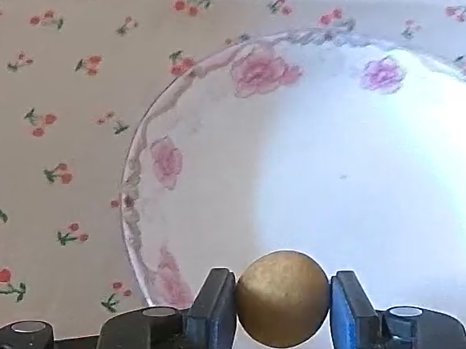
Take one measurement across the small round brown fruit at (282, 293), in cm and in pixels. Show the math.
Physical size ≈ 2.4 cm
Edges: (282, 250), (282, 348)
Apparent size = 348 - 250 = 98 px
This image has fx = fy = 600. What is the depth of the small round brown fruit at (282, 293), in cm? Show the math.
Depth = focal length * physical size / apparent size = 600 * 2.4 / 98 = 14.7 cm
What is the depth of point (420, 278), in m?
0.23
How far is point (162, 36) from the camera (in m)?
0.31
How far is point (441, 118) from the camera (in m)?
0.28
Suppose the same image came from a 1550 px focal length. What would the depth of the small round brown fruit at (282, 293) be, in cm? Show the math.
Depth = focal length * physical size / apparent size = 1550 * 2.4 / 98 = 38.0 cm
